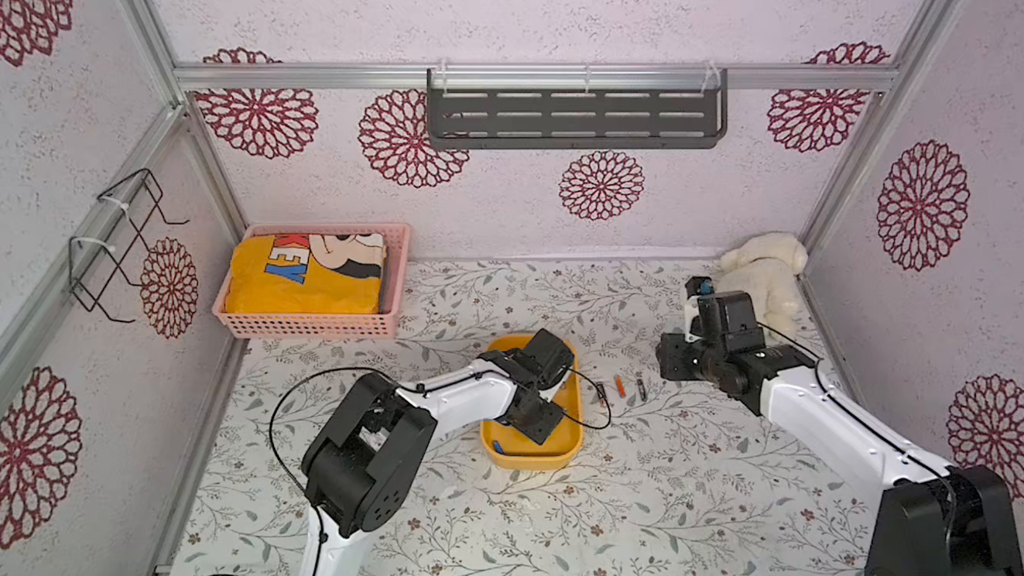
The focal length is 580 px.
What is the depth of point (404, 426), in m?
0.537
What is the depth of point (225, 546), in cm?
86.8
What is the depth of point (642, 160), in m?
1.112
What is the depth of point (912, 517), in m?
0.434
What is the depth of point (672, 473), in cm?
93.9
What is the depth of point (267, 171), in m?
1.112
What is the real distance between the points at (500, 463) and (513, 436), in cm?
5.1
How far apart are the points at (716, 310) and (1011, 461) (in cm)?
47.3
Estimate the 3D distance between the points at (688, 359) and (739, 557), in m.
0.319
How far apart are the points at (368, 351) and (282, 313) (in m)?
0.171
